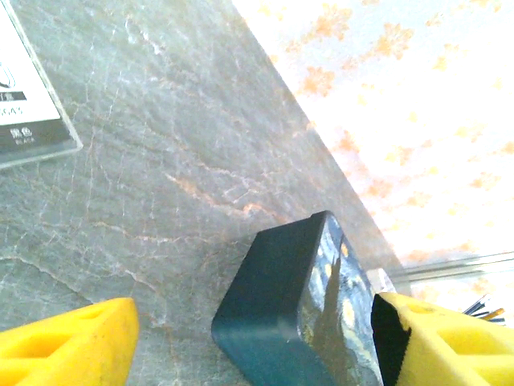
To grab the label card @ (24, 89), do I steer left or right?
left
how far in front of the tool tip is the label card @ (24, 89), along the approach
around 9.5 centimeters
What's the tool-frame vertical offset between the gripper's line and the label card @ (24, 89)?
up by 5.0 centimeters
